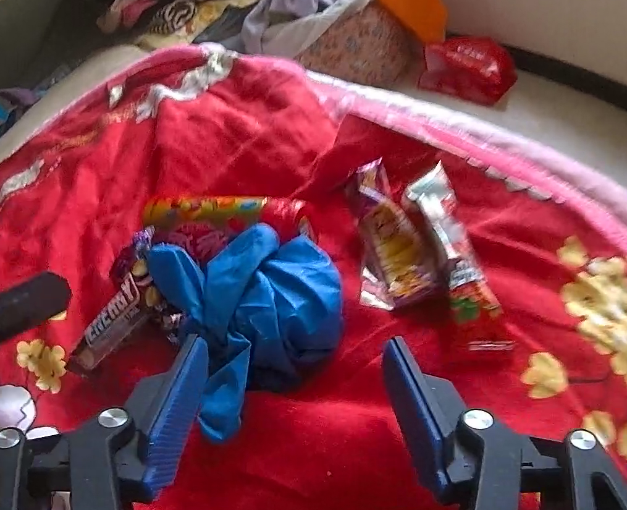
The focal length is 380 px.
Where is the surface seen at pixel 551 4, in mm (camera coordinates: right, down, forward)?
(805, -821, 863)

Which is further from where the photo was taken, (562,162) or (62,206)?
(62,206)

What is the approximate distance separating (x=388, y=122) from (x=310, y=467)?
193mm

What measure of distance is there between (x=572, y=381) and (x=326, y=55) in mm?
1265

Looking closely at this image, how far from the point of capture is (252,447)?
0.12 metres

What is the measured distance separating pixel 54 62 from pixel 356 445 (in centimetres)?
209.0

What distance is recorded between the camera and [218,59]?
407 millimetres

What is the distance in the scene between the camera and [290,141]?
22.7 cm

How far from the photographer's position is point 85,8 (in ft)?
4.38

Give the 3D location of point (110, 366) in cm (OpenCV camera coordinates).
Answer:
(-9.5, 5.3, 15.5)

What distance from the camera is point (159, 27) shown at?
47.78 inches

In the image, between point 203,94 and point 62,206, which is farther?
point 203,94

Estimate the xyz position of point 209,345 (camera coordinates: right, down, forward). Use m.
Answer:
(-0.040, 0.035, 0.139)

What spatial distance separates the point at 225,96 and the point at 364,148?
20.2 centimetres

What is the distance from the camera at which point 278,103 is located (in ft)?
0.85

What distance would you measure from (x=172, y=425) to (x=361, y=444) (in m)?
0.06

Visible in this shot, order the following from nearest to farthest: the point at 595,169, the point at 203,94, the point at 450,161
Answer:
1. the point at 450,161
2. the point at 203,94
3. the point at 595,169

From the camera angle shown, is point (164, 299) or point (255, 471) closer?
point (255, 471)

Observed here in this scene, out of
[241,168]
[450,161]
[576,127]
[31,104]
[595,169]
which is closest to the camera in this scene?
[450,161]

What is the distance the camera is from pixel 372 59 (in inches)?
46.17

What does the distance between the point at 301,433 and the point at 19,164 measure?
60.7cm

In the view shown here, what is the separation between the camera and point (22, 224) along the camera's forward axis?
28.8 centimetres

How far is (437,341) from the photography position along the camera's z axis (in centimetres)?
13.2
